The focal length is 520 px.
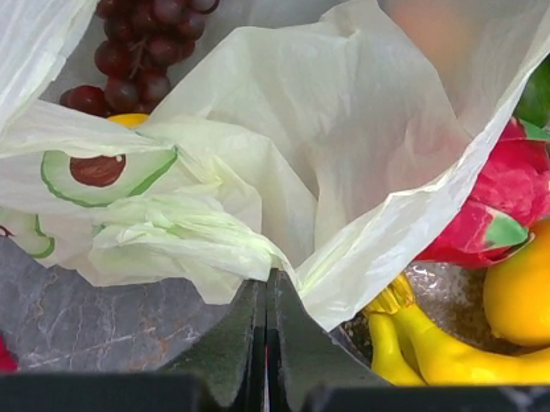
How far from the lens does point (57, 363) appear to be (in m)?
0.33

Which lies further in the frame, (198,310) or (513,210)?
(198,310)

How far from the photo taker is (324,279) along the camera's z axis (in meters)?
0.17

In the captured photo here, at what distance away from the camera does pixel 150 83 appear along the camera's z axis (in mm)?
317

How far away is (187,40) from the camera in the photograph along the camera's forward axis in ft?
1.06

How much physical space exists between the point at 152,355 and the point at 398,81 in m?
0.23

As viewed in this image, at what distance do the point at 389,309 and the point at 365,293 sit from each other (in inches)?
4.70

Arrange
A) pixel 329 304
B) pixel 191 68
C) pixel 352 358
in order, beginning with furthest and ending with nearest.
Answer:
pixel 191 68 → pixel 329 304 → pixel 352 358

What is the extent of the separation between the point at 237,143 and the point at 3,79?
98 millimetres

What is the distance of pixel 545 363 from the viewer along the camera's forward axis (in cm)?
27.6

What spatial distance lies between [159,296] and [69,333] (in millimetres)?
62

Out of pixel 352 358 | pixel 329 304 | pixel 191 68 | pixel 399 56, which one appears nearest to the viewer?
pixel 352 358

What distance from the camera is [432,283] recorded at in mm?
345

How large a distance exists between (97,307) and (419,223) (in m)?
0.23

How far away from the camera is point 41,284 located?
0.33 metres

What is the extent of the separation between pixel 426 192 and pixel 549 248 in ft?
0.52

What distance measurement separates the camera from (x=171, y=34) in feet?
1.04

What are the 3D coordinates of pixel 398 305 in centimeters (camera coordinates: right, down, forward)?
(6.9, 5.6, 29.0)

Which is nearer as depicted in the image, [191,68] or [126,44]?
[126,44]

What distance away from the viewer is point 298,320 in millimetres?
106

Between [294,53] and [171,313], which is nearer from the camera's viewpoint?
[294,53]

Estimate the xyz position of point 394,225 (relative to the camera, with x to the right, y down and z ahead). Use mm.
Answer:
(41, 7, 180)

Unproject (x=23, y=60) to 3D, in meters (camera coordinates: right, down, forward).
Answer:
(-0.077, -0.044, 0.158)
